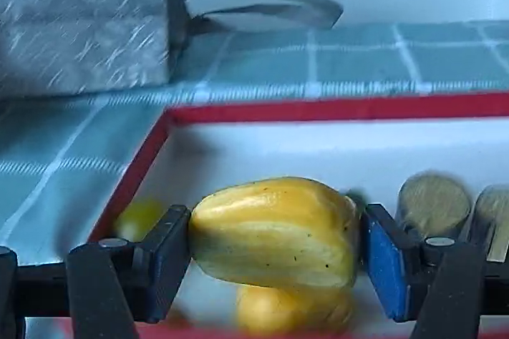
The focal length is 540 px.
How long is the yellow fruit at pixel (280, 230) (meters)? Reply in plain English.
The overall length of the yellow fruit at pixel (280, 230) works out to 0.045 m.
